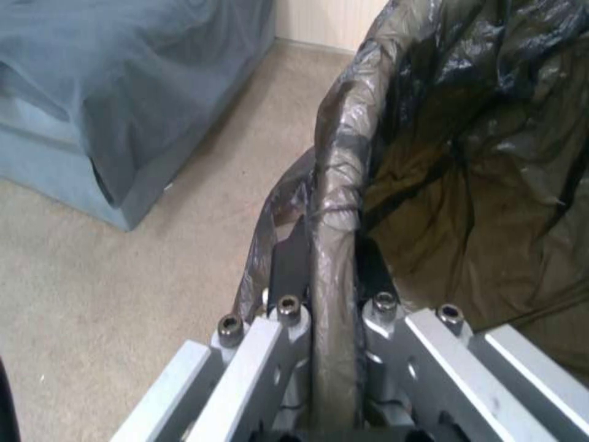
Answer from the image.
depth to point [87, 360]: 53.2 cm
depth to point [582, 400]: 6.5 cm
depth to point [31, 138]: 58.0 cm
